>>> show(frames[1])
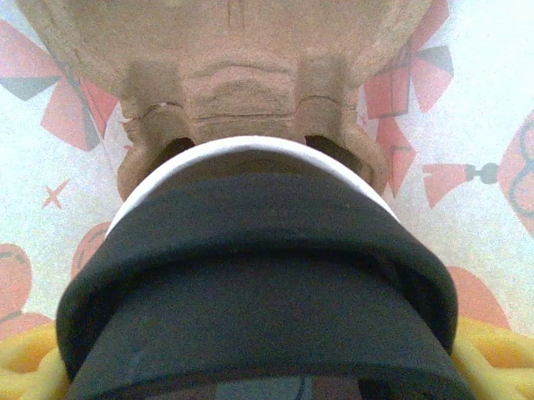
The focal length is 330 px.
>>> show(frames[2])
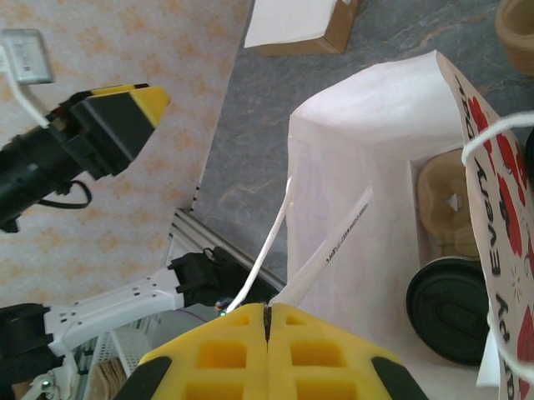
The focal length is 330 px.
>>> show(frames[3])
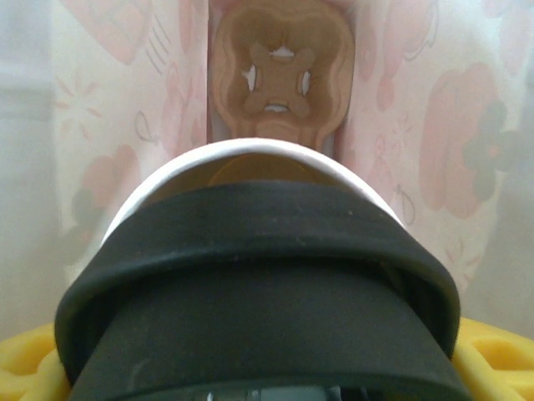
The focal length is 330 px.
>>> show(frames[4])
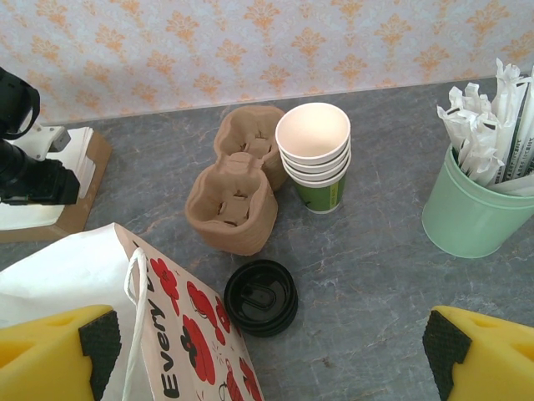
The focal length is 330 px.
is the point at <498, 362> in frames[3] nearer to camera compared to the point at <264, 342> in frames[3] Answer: no
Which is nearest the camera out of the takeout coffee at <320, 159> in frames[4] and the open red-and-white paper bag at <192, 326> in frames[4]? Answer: open red-and-white paper bag
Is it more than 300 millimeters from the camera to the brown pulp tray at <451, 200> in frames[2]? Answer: yes
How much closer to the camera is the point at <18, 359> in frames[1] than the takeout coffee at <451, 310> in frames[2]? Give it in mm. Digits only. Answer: 213
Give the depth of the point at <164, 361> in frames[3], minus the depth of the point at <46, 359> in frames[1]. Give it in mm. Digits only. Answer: -21
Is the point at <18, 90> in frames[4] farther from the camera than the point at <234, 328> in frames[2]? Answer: yes
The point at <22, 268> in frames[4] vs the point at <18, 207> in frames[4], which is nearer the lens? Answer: point at <22, 268> in frames[4]
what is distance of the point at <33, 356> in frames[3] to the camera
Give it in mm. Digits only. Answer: 65
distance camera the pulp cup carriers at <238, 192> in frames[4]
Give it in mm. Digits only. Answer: 466
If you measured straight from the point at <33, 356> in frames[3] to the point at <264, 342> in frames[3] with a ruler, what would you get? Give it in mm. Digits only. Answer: 53
